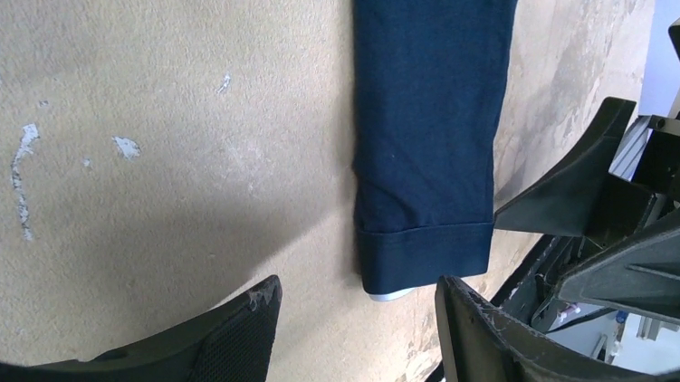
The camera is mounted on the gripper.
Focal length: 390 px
[request] Estimate the left/right move needed to align the gripper with the fabric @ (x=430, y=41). (Unit: metres)
[reply] 0.03 to the right
[request] Along the gripper's forward direction, how far do the fingertips have left to the fabric? (Unit: metres)
[reply] 0.09
